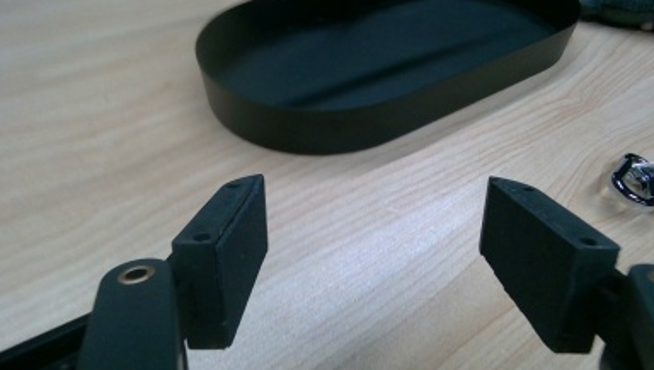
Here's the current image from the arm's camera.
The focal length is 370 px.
What's the range from the camera to the spot at x=63, y=29? Use inches.
Answer: roughly 12.1 inches
Guess how far the spot at x=181, y=140 is from the lens. Use inches.
Answer: roughly 8.4 inches
Which is the more distant of the spot at x=559, y=253 and the spot at x=413, y=348?
Answer: the spot at x=413, y=348
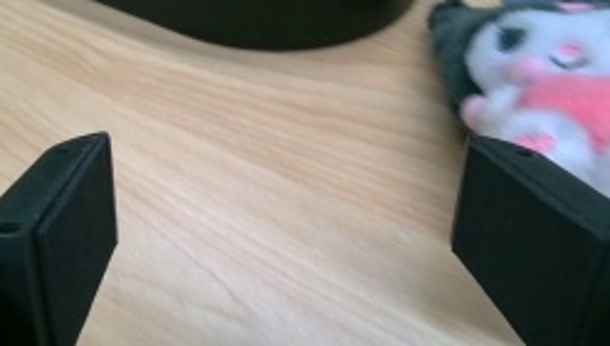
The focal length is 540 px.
What's the range from the camera to the spot at x=235, y=30? Use inches.
Answer: roughly 8.4 inches
Guess how far the spot at x=416, y=253 is from the lens. Use inches.
Answer: roughly 6.5 inches
Which is the more distant of the spot at x=156, y=191 and the spot at x=171, y=8?
Answer: the spot at x=171, y=8
